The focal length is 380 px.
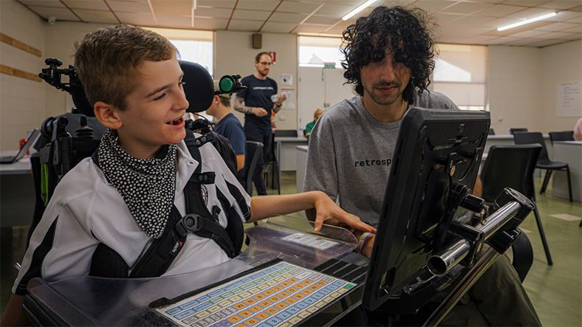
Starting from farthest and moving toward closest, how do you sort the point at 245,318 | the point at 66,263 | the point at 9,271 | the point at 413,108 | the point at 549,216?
1. the point at 549,216
2. the point at 9,271
3. the point at 66,263
4. the point at 245,318
5. the point at 413,108

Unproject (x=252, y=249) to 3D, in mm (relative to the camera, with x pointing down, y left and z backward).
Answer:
(202, 90, -906)

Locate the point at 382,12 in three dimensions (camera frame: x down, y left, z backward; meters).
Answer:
(-0.54, -0.33, -1.36)

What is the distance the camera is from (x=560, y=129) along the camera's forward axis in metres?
8.80

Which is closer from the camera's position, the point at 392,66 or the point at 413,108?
the point at 413,108

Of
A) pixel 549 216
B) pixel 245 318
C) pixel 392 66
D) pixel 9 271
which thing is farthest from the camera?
pixel 549 216

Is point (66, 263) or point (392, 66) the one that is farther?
point (392, 66)

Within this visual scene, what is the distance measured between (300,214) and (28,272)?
0.87m

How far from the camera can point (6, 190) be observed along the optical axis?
2.76 metres

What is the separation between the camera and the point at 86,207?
2.47ft

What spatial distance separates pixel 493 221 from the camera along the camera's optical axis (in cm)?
60

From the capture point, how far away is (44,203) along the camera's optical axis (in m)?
1.10

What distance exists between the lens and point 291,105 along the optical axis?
7.89 metres

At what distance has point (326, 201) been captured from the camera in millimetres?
1096

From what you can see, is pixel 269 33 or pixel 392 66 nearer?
pixel 392 66

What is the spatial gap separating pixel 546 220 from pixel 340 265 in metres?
3.96

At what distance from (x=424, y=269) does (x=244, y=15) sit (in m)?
6.40

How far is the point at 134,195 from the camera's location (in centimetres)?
81

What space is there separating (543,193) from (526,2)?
2.84 m

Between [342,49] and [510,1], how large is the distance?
5.39m

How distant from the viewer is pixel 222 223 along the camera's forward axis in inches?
40.2

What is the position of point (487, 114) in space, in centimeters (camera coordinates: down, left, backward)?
(-9, -36, -70)

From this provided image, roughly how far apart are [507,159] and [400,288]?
88.7 inches
